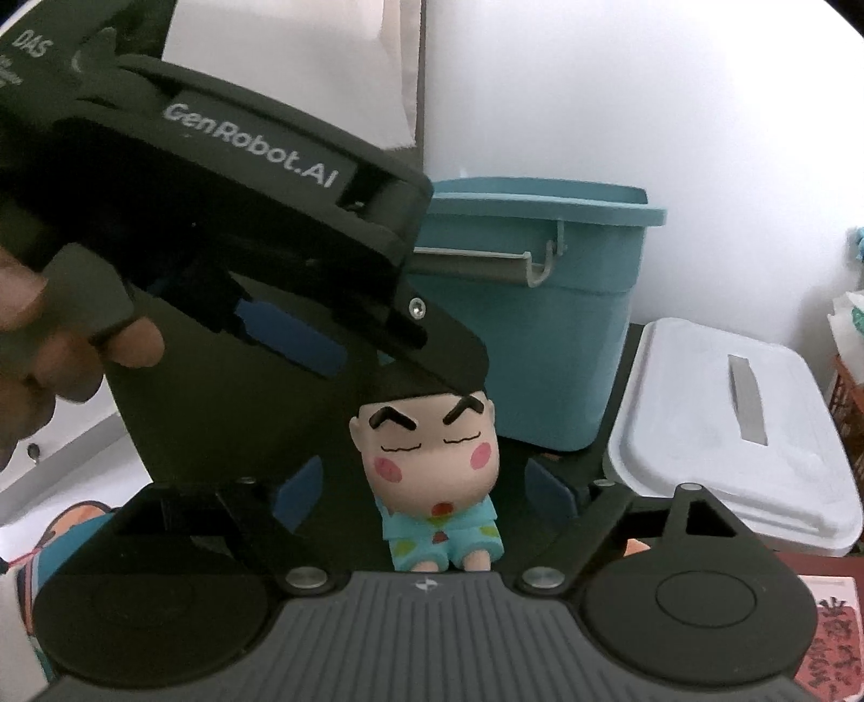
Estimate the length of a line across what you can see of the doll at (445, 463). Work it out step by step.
Actual size ≈ 5.4 cm
Edges: (364, 468), (498, 461)
Size in the image = √((498 - 364)² + (468 - 461)²) = 134 px
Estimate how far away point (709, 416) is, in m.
0.221
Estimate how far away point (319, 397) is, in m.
0.303
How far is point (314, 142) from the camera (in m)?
0.052
